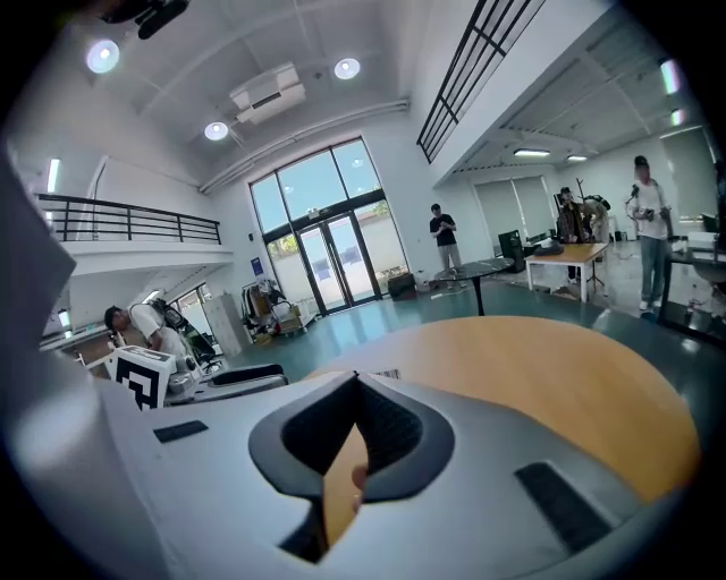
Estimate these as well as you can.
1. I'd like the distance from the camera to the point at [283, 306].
3279 millimetres
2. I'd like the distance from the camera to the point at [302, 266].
4140 millimetres
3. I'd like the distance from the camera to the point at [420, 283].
3605 millimetres
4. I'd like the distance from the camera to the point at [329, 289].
4211 millimetres
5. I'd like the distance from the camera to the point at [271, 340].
3678 millimetres
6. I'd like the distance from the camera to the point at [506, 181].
3279 millimetres
